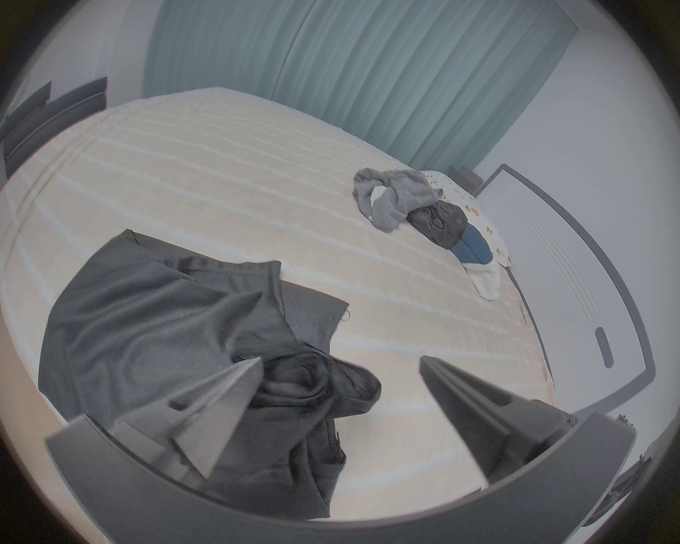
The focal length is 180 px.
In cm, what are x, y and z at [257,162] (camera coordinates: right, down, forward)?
(-17.7, -23.8, 34.1)

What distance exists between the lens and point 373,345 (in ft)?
0.711

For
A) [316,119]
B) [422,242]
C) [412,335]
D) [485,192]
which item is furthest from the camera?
[485,192]

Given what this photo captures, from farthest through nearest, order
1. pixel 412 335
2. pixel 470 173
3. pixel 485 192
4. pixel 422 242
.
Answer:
pixel 470 173 > pixel 485 192 > pixel 422 242 > pixel 412 335

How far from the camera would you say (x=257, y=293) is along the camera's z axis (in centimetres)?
17.6

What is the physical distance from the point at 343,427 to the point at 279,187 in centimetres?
37.4

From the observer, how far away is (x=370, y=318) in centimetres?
23.9

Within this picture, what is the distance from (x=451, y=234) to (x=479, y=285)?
0.165m

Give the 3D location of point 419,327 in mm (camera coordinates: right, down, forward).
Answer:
(125, 85, 268)

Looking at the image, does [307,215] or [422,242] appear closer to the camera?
[307,215]

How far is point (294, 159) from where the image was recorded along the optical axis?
1.362 feet

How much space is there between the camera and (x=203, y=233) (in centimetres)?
19.9

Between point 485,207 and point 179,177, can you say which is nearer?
point 179,177

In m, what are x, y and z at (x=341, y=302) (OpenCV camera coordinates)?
(0.003, 0.034, 0.208)

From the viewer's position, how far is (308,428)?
0.122m

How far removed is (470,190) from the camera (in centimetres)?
111.3

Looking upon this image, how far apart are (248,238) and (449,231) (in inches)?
19.34

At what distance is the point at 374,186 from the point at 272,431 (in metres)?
0.466

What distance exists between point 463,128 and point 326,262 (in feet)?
5.461

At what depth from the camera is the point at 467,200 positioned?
29.97 inches

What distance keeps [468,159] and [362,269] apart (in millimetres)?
1721

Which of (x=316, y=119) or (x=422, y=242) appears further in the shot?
(x=316, y=119)

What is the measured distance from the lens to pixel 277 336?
16.4cm
